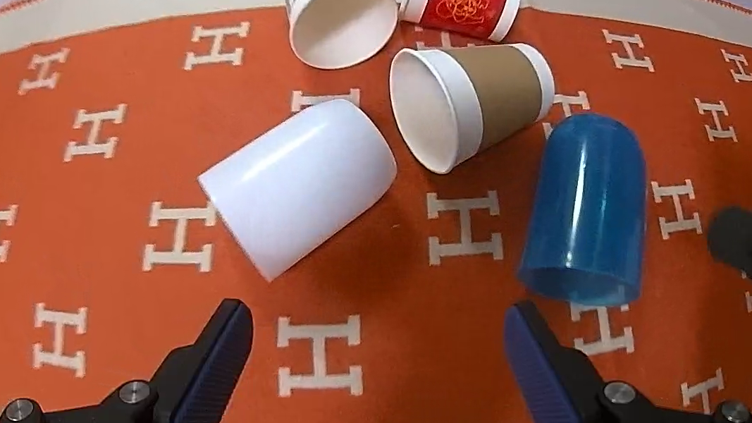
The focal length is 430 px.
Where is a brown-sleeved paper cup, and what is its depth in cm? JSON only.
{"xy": [455, 101], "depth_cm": 21.8}
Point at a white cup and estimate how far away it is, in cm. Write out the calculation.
Location: (306, 178)
Edges: (230, 231), (376, 127)
Apparent size = √((376 - 230)² + (231 - 127)²) = 179 px
Actual size ≈ 9.1 cm
Depth = focal length × actual size / apparent size = 430 × 9.1 / 179 = 21.9 cm
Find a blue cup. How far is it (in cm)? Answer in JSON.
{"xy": [588, 209], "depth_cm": 20.7}
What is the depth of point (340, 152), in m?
0.218
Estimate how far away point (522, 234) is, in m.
0.260
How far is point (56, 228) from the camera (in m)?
0.240
